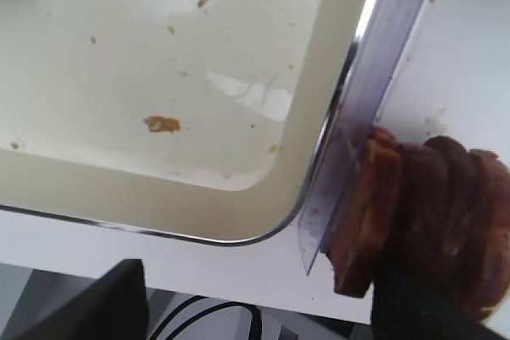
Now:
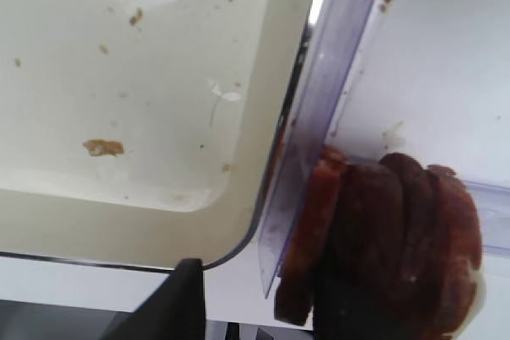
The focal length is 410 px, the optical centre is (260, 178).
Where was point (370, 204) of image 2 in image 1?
[416, 178]
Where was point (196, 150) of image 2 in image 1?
[246, 130]
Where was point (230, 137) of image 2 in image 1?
[279, 119]
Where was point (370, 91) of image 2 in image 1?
[416, 79]
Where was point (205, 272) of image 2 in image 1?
[243, 252]
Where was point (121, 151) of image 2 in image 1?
[178, 128]
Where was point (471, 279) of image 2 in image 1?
out of view
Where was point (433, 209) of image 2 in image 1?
[477, 186]
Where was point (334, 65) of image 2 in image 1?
[382, 52]
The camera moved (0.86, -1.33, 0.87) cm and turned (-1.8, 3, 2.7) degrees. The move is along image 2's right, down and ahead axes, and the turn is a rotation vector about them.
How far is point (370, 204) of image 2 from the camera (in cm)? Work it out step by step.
In image 1: (416, 178)
Lens distortion: small
Without the rotation = (416, 178) rotated by (1.8, -3, -2.7) degrees = (392, 159)
Parallax in y = 159 − 204 = -45 px
Pixels from centre = 159 − 178 = -19 px
Depth = (focal length × move down − pixels from centre × move ahead) / parallax = (410 × (-1.33) − (-19) × 0.87) / (-45) = (-545.3 − (-16.53)) / (-45) = -528.77 / (-45) = 11.8 cm
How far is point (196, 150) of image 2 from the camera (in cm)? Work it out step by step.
In image 1: (246, 130)
Lens distortion: small
Without the rotation = (246, 130) rotated by (1.8, -3, -2.7) degrees = (222, 118)
Parallax in y = 118 − 150 = -32 px
Pixels from centre = 118 − 178 = -60 px
Depth = (focal length × move down − pixels from centre × move ahead) / parallax = (410 × (-1.33) − (-60) × 0.87) / (-32) = (-545.3 − (-52.2)) / (-32) = -493.1 / (-32) = 15.4 cm
